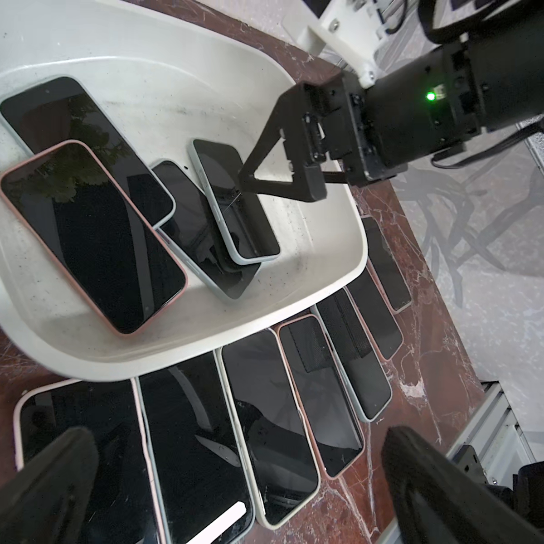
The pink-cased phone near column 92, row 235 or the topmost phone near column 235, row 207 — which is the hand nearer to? Closer one's the pink-cased phone.
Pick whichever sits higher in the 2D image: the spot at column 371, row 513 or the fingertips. The fingertips are higher in the 2D image.
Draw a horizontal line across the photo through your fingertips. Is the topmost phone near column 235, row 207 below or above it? In the photo, the topmost phone near column 235, row 207 is above the fingertips.
